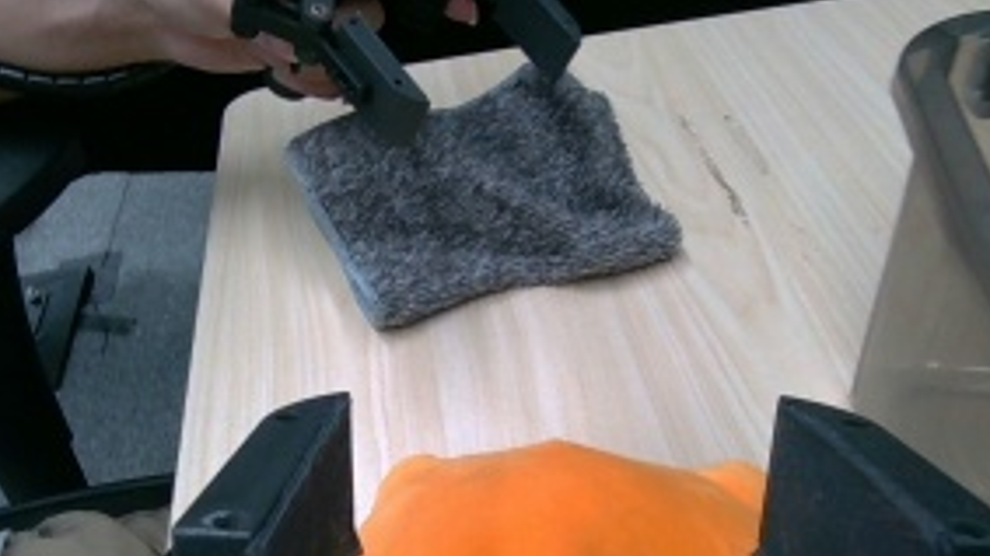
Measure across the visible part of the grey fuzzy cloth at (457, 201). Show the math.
Physical size ≈ 14.5 cm
Endpoints: (328, 237), (628, 155)
Apparent size = √((628 − 328)² + (237 − 155)²) = 311 px
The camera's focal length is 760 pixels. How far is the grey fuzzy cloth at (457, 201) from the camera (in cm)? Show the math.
Distance from the camera = focal length × physical size / apparent size = 760 × 14.5 / 311 = 35.4 cm
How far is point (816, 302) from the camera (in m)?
0.325
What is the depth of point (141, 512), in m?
0.422
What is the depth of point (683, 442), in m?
0.285
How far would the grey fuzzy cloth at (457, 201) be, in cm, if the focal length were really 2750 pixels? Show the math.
Distance from the camera = focal length × physical size / apparent size = 2750 × 14.5 / 311 = 128.2 cm
